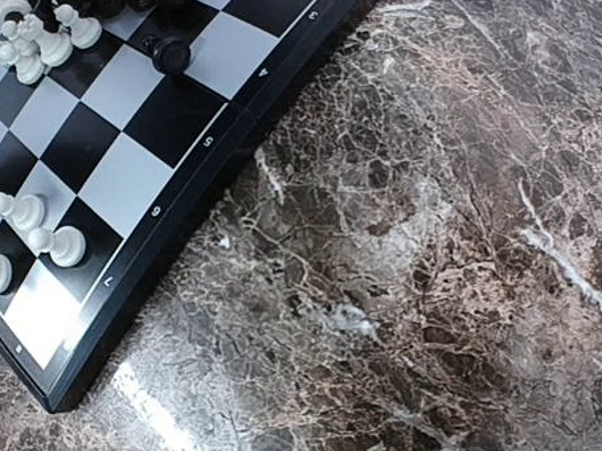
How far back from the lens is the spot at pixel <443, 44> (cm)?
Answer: The range from the camera to the spot at pixel <443, 44> is 17.2 centimeters.
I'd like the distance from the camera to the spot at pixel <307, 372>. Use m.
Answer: From the viewpoint of this photo, the spot at pixel <307, 372> is 0.154 meters away.
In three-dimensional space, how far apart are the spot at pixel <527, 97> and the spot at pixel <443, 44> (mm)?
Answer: Measured point to point, the spot at pixel <527, 97> and the spot at pixel <443, 44> are 40 millimeters apart.
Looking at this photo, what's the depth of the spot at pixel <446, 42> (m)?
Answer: In camera coordinates, the spot at pixel <446, 42> has a depth of 0.172 meters.
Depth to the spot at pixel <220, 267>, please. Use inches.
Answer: The camera is separated from the spot at pixel <220, 267> by 6.6 inches.
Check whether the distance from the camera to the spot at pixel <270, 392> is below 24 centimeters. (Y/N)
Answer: Y.
